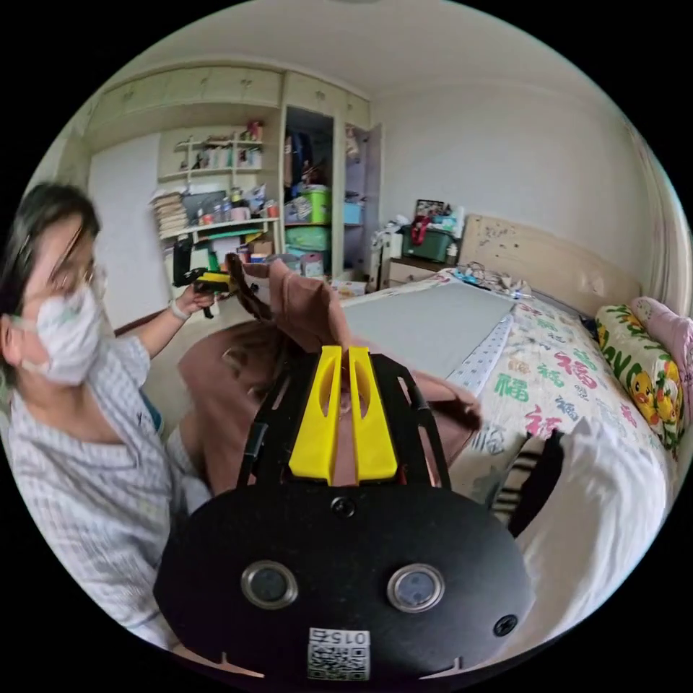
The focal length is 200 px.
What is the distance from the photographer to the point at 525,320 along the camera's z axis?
0.857 m

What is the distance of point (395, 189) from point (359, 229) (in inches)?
31.61

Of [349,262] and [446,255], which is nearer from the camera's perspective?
[446,255]

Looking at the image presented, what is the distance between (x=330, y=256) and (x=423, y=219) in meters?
1.289

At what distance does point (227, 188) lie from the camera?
5.545ft

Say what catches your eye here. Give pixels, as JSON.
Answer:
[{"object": "brownish-pink long sleeve", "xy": [307, 310]}]

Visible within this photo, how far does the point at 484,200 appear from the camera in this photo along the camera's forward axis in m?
1.491

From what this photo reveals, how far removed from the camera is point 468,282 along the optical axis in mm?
1458

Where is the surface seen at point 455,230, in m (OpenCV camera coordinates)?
(1.115, -1.230, 1.712)

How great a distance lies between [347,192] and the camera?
2.270 meters

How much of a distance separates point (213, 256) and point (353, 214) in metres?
1.874

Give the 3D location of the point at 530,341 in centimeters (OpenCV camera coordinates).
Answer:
(75.5, -4.1, 63.9)

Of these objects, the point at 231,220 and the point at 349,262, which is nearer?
the point at 231,220

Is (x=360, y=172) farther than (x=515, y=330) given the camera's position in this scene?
Yes

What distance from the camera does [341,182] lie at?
2030 millimetres

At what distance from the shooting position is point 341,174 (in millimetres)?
1986

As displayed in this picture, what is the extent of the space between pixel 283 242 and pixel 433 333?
209.0 centimetres

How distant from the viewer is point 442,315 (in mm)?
779
